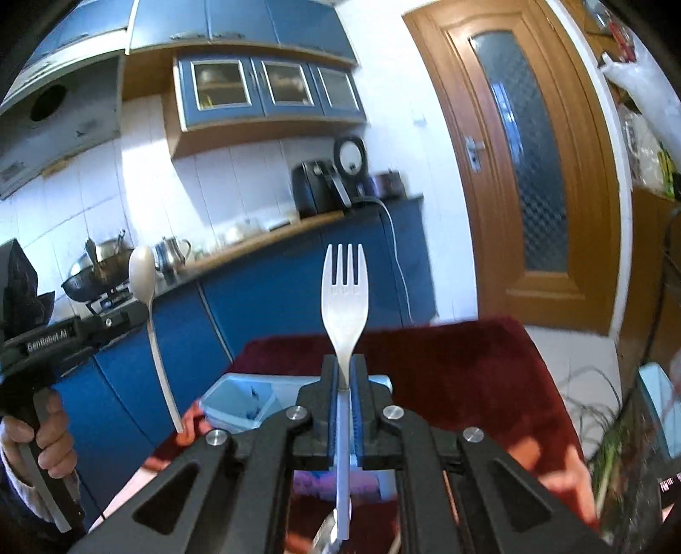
1. How far away does the steel teapot located at x=172, y=252 sit from the point where this was shot? Tell me briefly.
90.5 centimeters or so.
2. How far away does the spot at pixel x=308, y=109 sit from the point where this was shot? Tell me briefly.
105.0 centimeters or so.
3. How far away does the spot at pixel x=152, y=123 sit from the point where this was shot? Tell me briefly.
79.4 centimeters or so.
4. How far away does the spot at pixel x=198, y=225 sit from the point where this was shot? Tell me briefly.
105.9 centimeters or so.
5. How far away does the spot at pixel x=266, y=398 sit from the point where this was shot? Tell me briefly.
26.4 centimeters or so.
